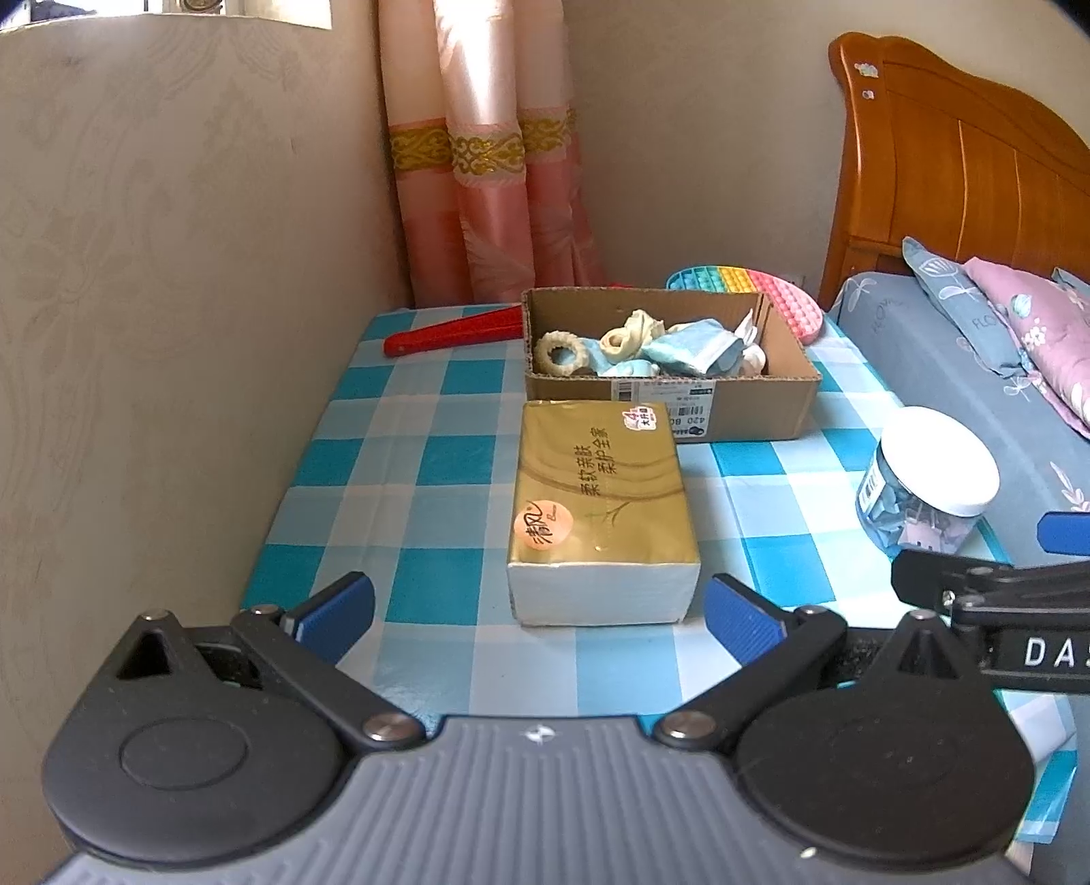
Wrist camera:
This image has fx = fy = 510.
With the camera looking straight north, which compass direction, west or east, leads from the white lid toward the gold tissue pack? west
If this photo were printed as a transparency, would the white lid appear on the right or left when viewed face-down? left
